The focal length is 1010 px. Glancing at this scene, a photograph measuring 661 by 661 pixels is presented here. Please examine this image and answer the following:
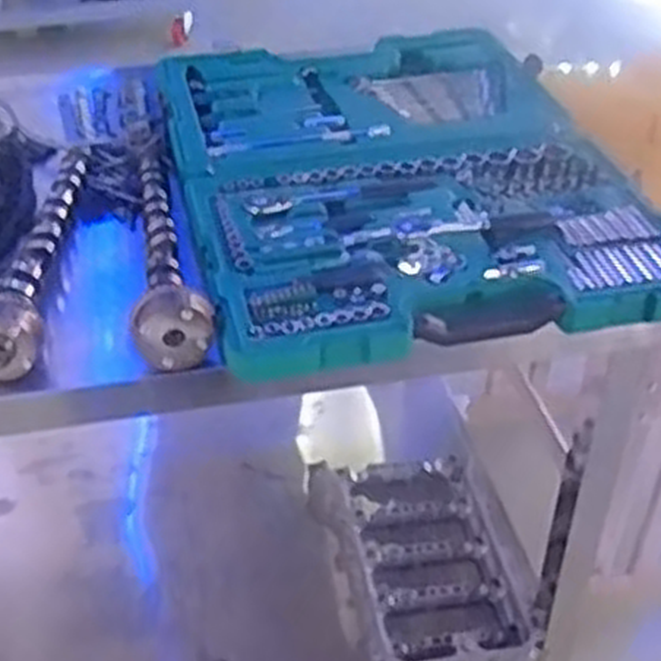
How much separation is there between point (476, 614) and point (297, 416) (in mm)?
490

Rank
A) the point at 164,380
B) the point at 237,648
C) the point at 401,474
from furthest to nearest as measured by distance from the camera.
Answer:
1. the point at 401,474
2. the point at 237,648
3. the point at 164,380

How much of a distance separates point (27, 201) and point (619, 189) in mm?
747

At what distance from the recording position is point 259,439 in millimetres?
1823

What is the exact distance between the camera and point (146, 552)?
168.2 centimetres

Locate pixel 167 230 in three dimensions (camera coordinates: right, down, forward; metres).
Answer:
(-0.193, -0.118, 1.178)

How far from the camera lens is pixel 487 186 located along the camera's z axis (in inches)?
49.38

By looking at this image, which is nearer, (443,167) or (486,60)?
(443,167)

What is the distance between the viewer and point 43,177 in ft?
4.287

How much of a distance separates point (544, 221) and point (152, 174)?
501mm

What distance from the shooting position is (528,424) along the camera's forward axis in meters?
1.942

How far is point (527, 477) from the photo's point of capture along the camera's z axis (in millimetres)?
1899

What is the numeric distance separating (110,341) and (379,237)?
0.329 metres

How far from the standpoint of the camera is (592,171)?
4.196 feet

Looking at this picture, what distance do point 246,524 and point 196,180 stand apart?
676 mm

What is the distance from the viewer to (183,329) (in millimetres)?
1011

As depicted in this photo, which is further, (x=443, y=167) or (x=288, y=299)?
(x=443, y=167)

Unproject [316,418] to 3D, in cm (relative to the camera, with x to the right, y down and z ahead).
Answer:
(-2.5, 15.8, 181.2)

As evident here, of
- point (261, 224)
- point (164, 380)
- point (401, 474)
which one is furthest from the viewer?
point (401, 474)

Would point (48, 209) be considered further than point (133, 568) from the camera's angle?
No

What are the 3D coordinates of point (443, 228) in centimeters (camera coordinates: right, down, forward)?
(12.9, -11.6, 115.2)

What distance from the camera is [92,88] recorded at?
1.501m

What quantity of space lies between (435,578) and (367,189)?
0.660 meters
